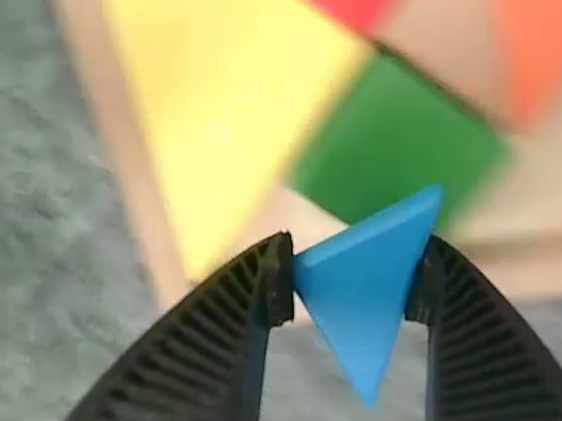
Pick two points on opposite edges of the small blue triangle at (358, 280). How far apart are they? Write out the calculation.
Real span ~ 2.4 cm
Opposite edges: (296, 260), (406, 296)
Apparent span = sqrt((406 - 296)**2 + (296 - 260)**2) = 116 px
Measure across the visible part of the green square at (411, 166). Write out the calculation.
Real span ~ 3.9 cm
Opposite edges: (331, 112), (465, 203)
Apparent span = sqrt((465 - 331)**2 + (203 - 112)**2) = 162 px
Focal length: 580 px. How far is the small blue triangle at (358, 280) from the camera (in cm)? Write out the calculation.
Depth = focal length * real span / apparent span = 580 * 2.4 / 116 = 12.0 cm
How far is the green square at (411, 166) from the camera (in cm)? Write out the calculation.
Depth = focal length * real span / apparent span = 580 * 3.9 / 162 = 14.0 cm
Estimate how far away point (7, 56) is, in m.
0.13
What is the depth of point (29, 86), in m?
0.14
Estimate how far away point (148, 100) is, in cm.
13.4
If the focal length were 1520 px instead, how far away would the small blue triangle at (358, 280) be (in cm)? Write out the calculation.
Depth = focal length * real span / apparent span = 1520 * 2.4 / 116 = 31.4 cm
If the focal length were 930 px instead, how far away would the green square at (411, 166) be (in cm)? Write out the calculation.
Depth = focal length * real span / apparent span = 930 * 3.9 / 162 = 22.4 cm
